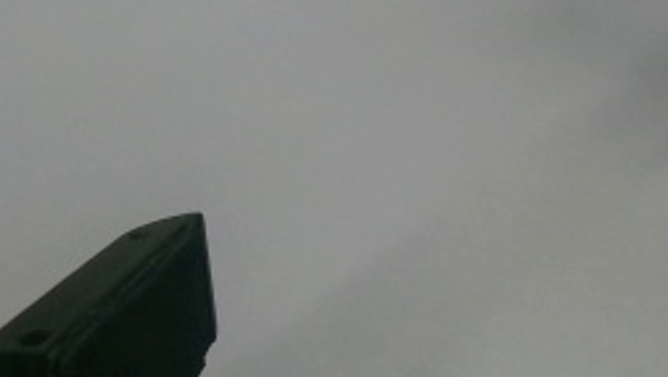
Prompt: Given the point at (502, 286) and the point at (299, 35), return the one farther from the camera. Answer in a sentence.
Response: Between the point at (299, 35) and the point at (502, 286), the one that lies farther from the camera is the point at (299, 35).

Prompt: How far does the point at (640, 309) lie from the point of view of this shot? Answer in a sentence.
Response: Seen from the camera, the point at (640, 309) lies at a depth of 21.1 centimeters.

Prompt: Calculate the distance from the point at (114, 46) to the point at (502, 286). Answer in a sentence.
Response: The segment joining the point at (114, 46) and the point at (502, 286) has a length of 21.4 centimeters.

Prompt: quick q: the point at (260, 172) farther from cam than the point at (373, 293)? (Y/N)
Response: Y

